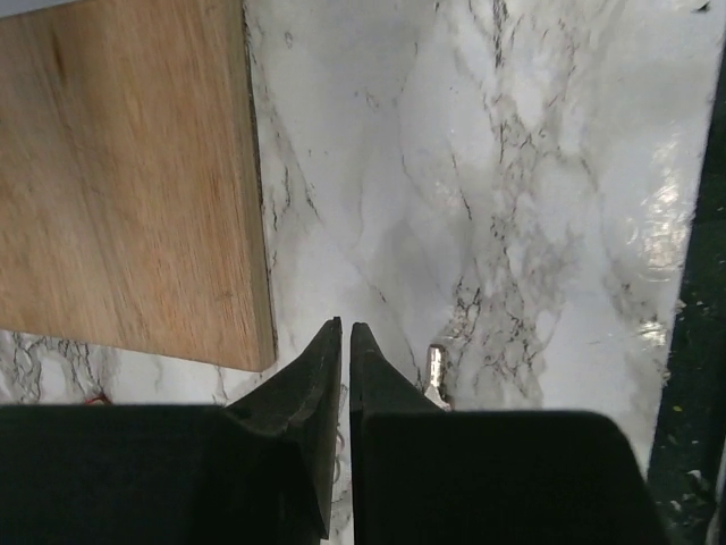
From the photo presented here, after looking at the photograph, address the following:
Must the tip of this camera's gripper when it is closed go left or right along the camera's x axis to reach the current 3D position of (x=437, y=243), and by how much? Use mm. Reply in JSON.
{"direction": "right", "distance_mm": 36}

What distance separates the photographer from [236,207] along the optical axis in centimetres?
19.5

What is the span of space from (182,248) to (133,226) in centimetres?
3.1

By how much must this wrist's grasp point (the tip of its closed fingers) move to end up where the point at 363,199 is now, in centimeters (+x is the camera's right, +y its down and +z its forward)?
(0.5, -5.2, 3.9)

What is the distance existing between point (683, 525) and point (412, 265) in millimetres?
157

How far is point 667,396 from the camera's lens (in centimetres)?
17.1

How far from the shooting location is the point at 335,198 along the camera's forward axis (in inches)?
7.60

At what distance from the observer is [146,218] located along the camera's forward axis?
0.215 m

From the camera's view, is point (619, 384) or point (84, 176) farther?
point (84, 176)

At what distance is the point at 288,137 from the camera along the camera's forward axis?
0.632 ft

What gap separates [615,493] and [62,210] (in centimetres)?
27.6

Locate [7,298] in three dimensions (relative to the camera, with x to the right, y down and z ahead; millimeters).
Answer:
(-223, 13, 273)

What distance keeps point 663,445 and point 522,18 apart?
0.561ft

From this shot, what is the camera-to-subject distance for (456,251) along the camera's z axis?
0.595 ft

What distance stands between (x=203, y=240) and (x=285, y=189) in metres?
0.046

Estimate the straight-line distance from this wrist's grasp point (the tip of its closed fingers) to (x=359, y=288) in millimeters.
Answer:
54

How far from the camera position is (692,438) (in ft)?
0.568

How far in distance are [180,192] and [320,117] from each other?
74mm

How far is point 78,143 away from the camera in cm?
21.7

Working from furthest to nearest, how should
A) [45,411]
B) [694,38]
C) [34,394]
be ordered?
[34,394] > [694,38] > [45,411]

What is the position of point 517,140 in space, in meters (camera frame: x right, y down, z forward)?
(0.056, -0.050, 0.162)

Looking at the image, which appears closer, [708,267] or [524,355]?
[708,267]

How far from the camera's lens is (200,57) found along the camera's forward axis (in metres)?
0.181

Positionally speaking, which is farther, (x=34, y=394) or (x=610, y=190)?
(x=34, y=394)

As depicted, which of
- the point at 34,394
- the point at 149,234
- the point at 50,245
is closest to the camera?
the point at 149,234

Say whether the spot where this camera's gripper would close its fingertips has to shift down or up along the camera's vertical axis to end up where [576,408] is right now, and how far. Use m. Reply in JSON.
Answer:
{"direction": "down", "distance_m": 0.035}

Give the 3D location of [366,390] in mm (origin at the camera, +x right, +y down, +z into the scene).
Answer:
(0, 22, 88)
